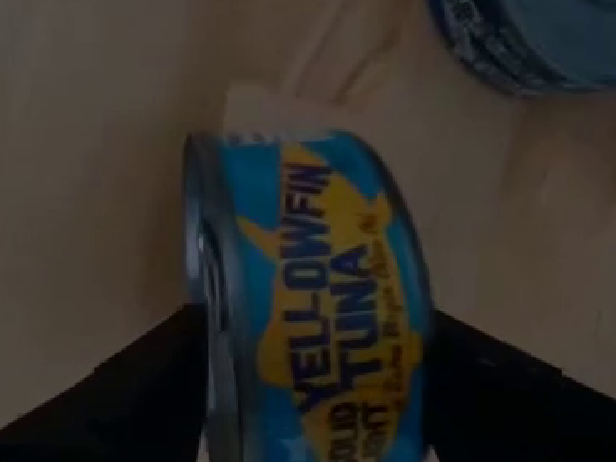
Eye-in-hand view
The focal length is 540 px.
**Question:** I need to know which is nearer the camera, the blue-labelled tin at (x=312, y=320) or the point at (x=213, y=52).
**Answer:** I'd say the blue-labelled tin at (x=312, y=320).

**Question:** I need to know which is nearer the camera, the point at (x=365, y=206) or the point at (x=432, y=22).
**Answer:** I'd say the point at (x=365, y=206).

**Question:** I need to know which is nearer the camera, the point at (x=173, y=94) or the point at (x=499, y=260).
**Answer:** I'd say the point at (x=173, y=94).

